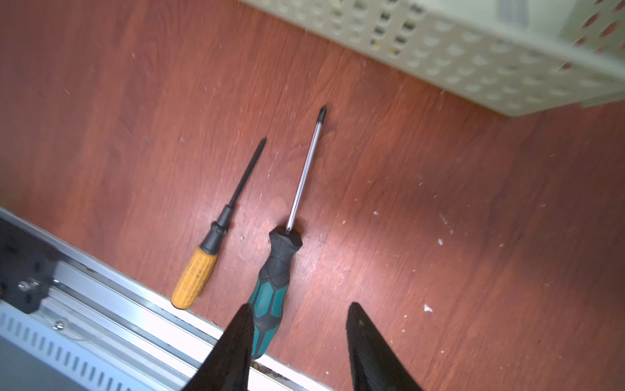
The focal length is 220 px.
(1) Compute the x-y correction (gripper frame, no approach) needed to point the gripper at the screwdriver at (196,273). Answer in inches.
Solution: 3.7 in to the left, 2.2 in down
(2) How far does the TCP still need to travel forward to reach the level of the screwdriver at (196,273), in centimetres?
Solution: 7.7 cm
